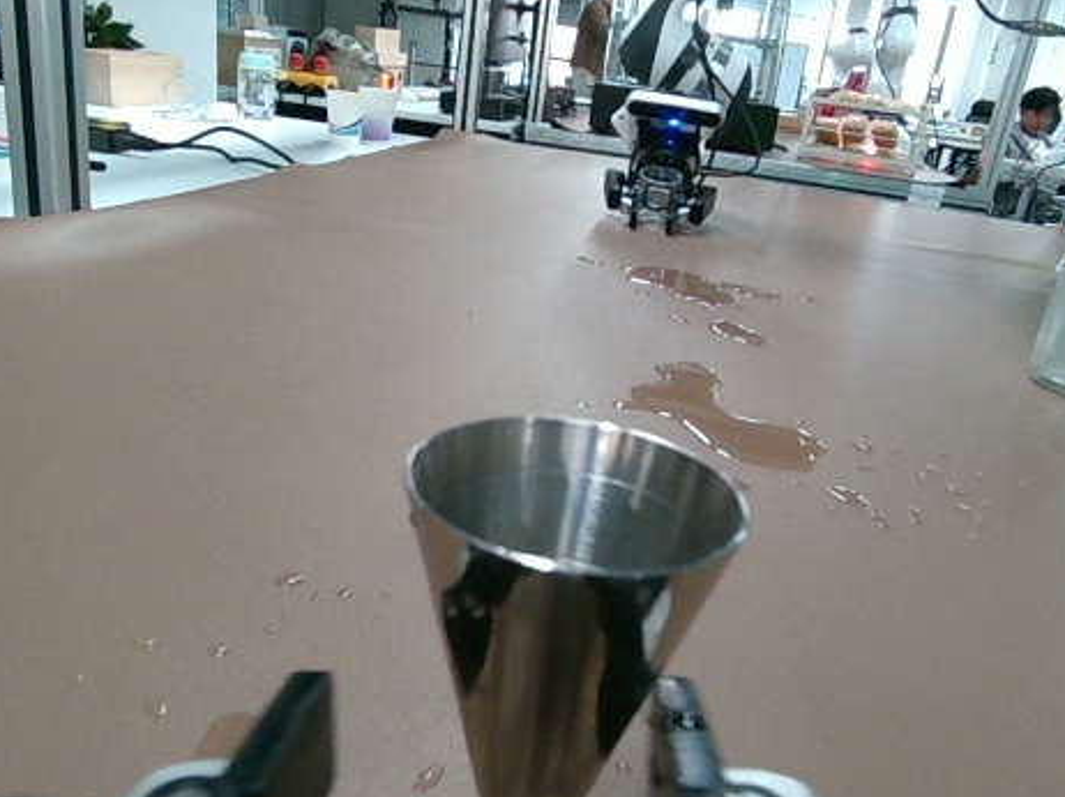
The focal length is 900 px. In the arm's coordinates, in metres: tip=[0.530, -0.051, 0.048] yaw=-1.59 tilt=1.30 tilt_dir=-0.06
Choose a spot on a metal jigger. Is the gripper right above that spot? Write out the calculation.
Metal jigger: pixel (577, 537)
Where the gripper would land: (490, 745)
Offset right in the picture ~ 0.011 m
Offset up in the picture ~ -0.003 m
Picture right, in the arm's axes = (cos(yaw), sin(yaw)) = (cos(-1.59), sin(-1.59)) = (-0.019, -1.000)
Picture up, in the arm's axes = (-sin(yaw), cos(yaw)) = (1.000, -0.019)
Move = offset right * picture right + offset up * picture up = 0.011 * (-0.019, -1.000) + (-0.003) * (1.000, -0.019) = (-0.003, -0.011) m
New position = tip + move = (0.530, -0.051) + (-0.003, -0.011) = (0.527, -0.062) m
Distance to move = sqrt((-0.003)**2 + (-0.011)**2) = 0.011 m
Lined up (within 0.02 m)? 0.011 < 0.02, so yes
